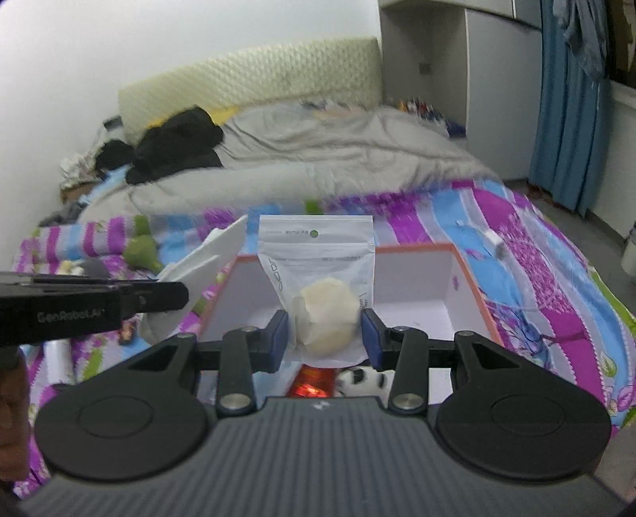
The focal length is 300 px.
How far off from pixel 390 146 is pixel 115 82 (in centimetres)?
199.8

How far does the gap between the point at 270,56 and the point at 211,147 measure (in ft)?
3.242

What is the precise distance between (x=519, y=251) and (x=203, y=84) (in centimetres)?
193.3

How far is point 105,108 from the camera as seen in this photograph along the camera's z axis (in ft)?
5.107

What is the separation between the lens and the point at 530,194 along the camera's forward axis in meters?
1.833

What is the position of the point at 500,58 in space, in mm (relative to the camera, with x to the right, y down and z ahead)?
(1126, -1204, 1322)

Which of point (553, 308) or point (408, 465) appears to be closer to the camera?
point (408, 465)

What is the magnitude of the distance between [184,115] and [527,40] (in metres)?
2.149

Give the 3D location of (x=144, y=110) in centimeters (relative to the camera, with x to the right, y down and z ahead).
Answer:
(-121.6, -94.5, 159.6)

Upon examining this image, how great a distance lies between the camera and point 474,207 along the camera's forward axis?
63.4 centimetres

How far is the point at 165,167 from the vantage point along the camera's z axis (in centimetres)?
97.2

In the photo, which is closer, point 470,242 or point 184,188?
point 470,242

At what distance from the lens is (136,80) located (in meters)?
1.521

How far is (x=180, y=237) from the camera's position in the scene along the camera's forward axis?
675mm

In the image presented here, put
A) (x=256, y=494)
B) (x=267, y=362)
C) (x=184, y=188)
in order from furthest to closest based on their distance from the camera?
1. (x=184, y=188)
2. (x=267, y=362)
3. (x=256, y=494)

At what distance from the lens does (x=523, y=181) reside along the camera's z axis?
1.917 meters

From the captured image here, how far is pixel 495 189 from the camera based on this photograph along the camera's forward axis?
69.4cm

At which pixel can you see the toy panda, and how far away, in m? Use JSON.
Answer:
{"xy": [363, 379], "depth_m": 0.304}
